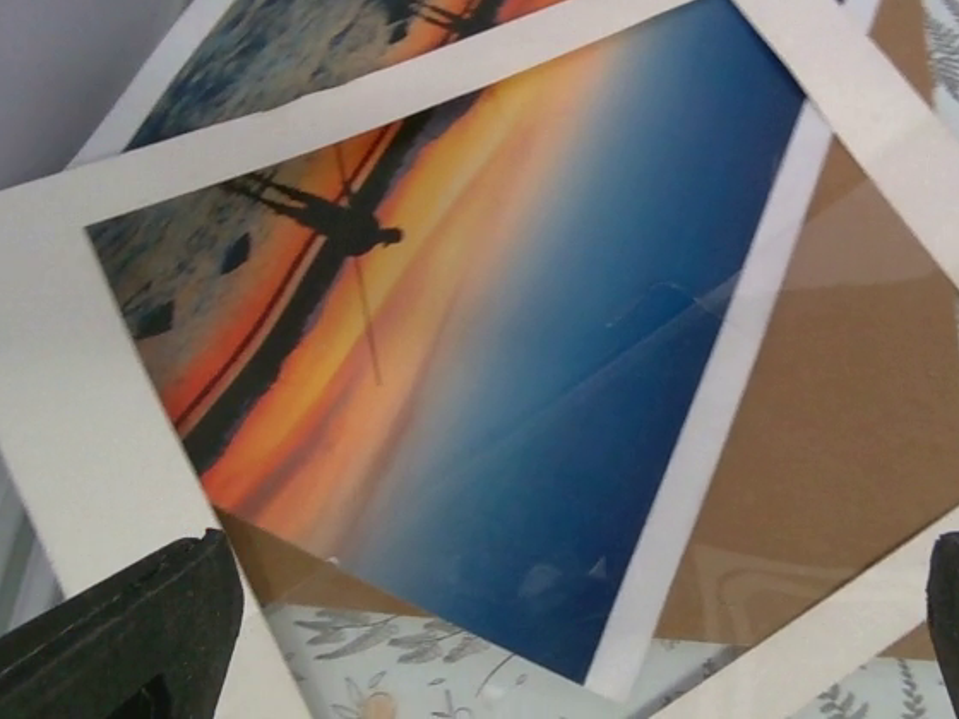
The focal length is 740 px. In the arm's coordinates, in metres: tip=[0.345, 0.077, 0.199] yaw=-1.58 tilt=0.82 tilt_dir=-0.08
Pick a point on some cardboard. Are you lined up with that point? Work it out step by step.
Cardboard: at (846, 469)
Going straight down, the gripper lands at: (541, 591)
Error right in the picture ≈ 0.120 m
Error up in the picture ≈ 0.044 m
Picture right, in the arm's axes = (cos(yaw), sin(yaw)) = (cos(-1.58), sin(-1.58)) = (-0.009, -1.000)
Picture up, in the arm's axes = (-sin(yaw), cos(yaw)) = (1.000, -0.009)
Move = error right · picture right + error up · picture up = 0.120 · (-0.009, -1.000) + 0.044 · (1.000, -0.009) = (0.043, -0.120) m
New position = tip + move = (0.345, 0.077) + (0.043, -0.120) = (0.388, -0.043) m
Length of the move = √(0.043² + (-0.120)²) = 0.127 m
Lined up (within 0.02 m)? 0.127 ≥ 0.02, so no
